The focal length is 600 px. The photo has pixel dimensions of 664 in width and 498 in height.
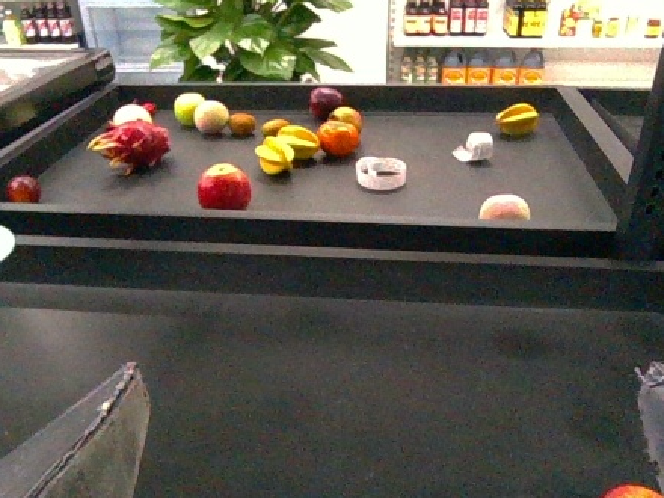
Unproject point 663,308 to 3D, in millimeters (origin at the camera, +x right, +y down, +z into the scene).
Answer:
(433, 78, 782)

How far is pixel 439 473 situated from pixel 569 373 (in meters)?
0.22

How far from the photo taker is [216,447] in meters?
0.63

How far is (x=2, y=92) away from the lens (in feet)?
4.36

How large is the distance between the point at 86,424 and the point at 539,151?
1.32m

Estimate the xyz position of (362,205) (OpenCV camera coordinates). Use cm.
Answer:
(5.7, -7.9, 110.5)

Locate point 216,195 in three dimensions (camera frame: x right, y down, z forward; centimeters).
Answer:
(-20.4, -9.5, 106.2)

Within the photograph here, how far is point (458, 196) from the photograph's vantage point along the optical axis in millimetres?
1122

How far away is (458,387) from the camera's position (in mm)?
692

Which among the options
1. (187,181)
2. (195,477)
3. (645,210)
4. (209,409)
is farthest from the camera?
(187,181)

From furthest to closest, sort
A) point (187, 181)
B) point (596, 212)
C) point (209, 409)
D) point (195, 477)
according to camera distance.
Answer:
point (187, 181) > point (596, 212) > point (209, 409) > point (195, 477)

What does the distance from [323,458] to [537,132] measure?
103.8cm

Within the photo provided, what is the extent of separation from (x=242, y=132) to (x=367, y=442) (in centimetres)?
98.4

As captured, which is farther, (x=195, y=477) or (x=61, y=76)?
(x=61, y=76)

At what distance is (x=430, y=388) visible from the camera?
691mm

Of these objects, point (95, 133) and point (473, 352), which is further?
point (95, 133)

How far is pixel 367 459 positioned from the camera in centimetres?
61.0

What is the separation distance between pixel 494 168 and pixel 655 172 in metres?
0.48

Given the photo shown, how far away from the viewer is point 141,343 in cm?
76.9

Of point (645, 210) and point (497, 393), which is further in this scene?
point (645, 210)

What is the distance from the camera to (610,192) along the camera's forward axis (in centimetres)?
107.6

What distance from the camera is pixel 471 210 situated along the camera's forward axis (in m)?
1.07

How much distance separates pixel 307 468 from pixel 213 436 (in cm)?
10.9
